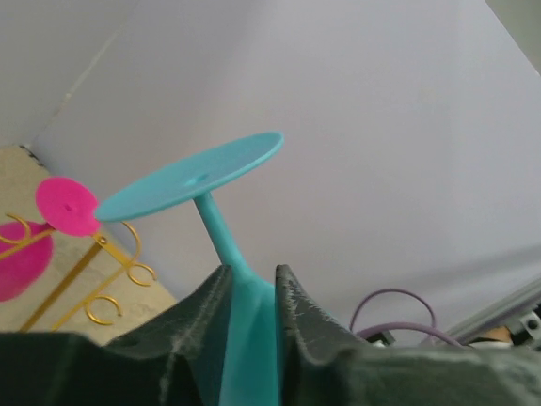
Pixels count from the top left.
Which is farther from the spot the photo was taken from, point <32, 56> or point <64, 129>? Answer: Looks like point <64, 129>.
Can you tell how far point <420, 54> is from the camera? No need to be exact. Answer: The camera is 70 centimeters from point <420, 54>.
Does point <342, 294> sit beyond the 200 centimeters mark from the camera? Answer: No.
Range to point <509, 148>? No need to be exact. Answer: The depth is 72 centimeters.
